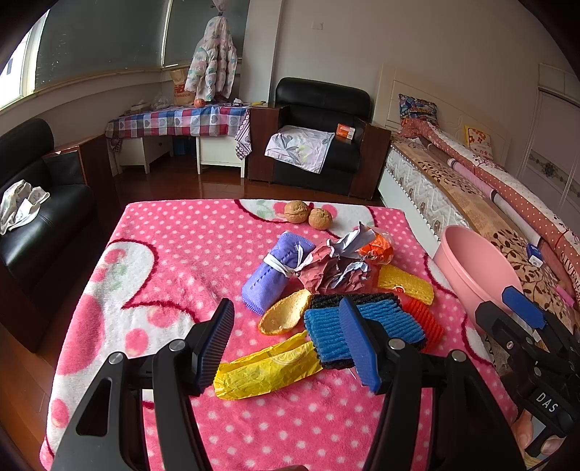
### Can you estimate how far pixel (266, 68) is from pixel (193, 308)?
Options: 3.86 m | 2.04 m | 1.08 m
2.04 m

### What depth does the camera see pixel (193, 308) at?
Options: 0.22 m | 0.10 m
0.22 m

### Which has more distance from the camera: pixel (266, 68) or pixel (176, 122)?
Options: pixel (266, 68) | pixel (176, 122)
pixel (266, 68)

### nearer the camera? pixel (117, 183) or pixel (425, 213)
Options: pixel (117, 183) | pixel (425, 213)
pixel (425, 213)

